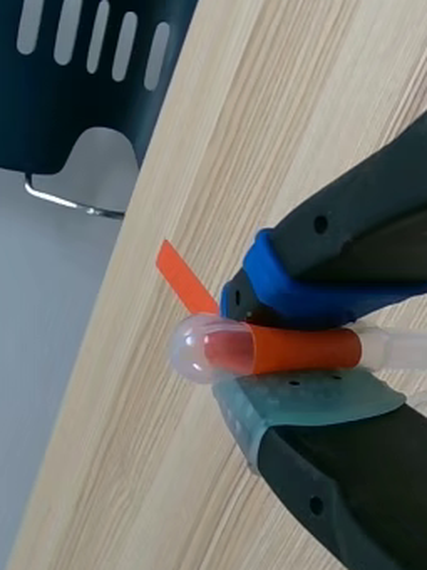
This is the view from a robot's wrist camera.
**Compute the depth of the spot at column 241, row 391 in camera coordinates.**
approx. 105 mm

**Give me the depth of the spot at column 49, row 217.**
approx. 1051 mm

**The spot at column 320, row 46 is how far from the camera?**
approx. 308 mm

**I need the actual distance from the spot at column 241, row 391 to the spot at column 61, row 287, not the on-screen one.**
approx. 984 mm

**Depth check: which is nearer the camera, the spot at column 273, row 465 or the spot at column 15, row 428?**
the spot at column 273, row 465

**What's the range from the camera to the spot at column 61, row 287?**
approx. 1057 mm

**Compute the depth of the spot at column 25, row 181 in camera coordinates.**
approx. 956 mm

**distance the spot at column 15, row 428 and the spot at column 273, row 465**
approx. 983 mm

